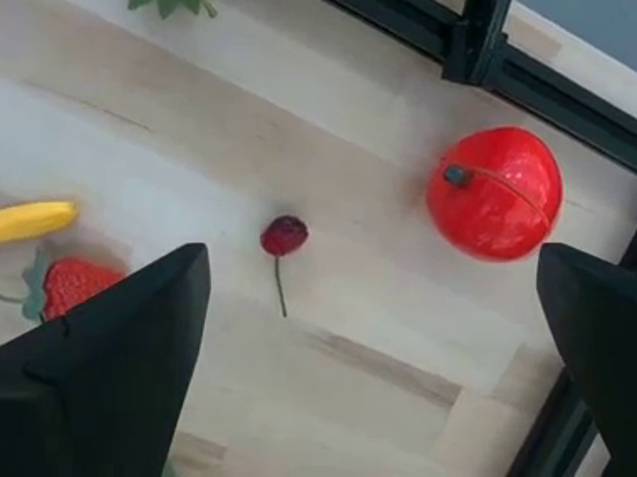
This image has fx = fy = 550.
### A mislabeled point sits on the red round fruit seen at (495, 193) although it was supposed to mark the yellow banana. Is the mistake an offset to the left or right?
[1] right
[2] left
1

### Would a gripper entering from the left border of the photo reach the yellow banana sooner than one entering from the right border?
[1] yes
[2] no
1

### Stitching this image onto the right end of a panorama, would the red round fruit seen at (495, 193) sit nearer the stitch line than the far edge?
[1] yes
[2] no
2

